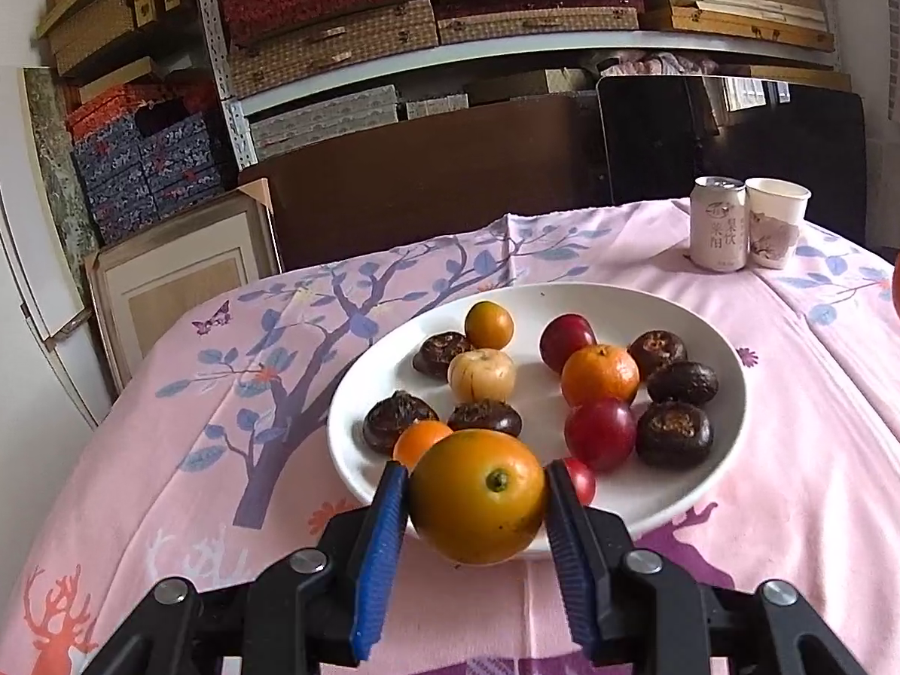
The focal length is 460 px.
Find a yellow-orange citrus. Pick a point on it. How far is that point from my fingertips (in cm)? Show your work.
Where the fingertips would meet: at (473, 481), depth: about 13.1 cm
Yellow-orange citrus: at (478, 496), depth: about 10.2 cm
Forward = object depth - fingertip depth = 10.2 - 13.1 = -2.9 cm
Right of the fingertips: about 0.1 cm
Down from the fingertips: about -0.4 cm
Distance = sqrt(forward^2 + right^2 + down^2) = sqrt((-2.9)^2 + 0.1^2 + (-0.4)^2) = 2.9 cm
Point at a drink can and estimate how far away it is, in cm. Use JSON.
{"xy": [717, 224], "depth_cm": 39.6}
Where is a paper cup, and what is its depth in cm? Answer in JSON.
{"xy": [776, 221], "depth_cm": 37.6}
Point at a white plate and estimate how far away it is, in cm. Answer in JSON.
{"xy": [724, 407], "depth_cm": 23.2}
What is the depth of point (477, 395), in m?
0.281
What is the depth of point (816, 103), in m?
0.933
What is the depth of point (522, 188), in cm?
111.1
